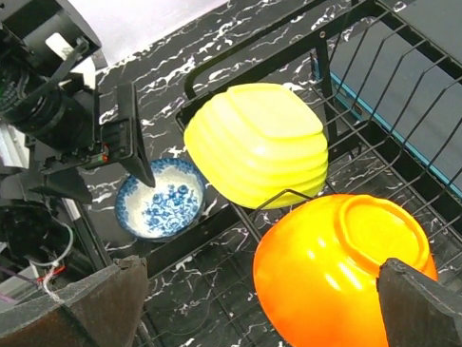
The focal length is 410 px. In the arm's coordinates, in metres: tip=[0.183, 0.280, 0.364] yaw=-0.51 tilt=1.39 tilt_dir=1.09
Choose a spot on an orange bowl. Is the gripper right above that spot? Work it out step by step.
Orange bowl: pixel (326, 246)
Where the gripper would land: (288, 324)
Offset right in the image ≈ 0.023 m
Offset up in the image ≈ 0.035 m
Image right, in the arm's axes = (cos(yaw), sin(yaw)) = (cos(-0.51), sin(-0.51)) = (0.873, -0.488)
Image up, in the arm's axes = (-sin(yaw), cos(yaw)) = (0.488, 0.873)
Move = offset right × image right + offset up × image up = 0.023 × (0.873, -0.488) + 0.035 × (0.488, 0.873) = (0.037, 0.019) m
Goal = tip + move = (0.183, 0.280) + (0.037, 0.019) = (0.220, 0.299) m
Distance to move = √(0.037² + 0.019²) = 0.042 m
Lined up (within 0.02 m)? 0.042 ≥ 0.02, so no
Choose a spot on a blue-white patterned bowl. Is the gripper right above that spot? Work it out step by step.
Blue-white patterned bowl: pixel (158, 210)
Where the gripper would land: (288, 324)
Offset right in the image ≈ -0.206 m
Offset up in the image ≈ 0.229 m
Image right, in the arm's axes = (cos(yaw), sin(yaw)) = (cos(-0.51), sin(-0.51)) = (0.873, -0.488)
Image up, in the arm's axes = (-sin(yaw), cos(yaw)) = (0.488, 0.873)
Move = offset right × image right + offset up × image up = -0.206 × (0.873, -0.488) + 0.229 × (0.488, 0.873) = (-0.068, 0.300) m
Goal = tip + move = (0.183, 0.280) + (-0.068, 0.300) = (0.115, 0.580) m
Distance to move = √((-0.068)² + 0.300²) = 0.308 m
Lined up (within 0.02 m)? 0.308 ≥ 0.02, so no
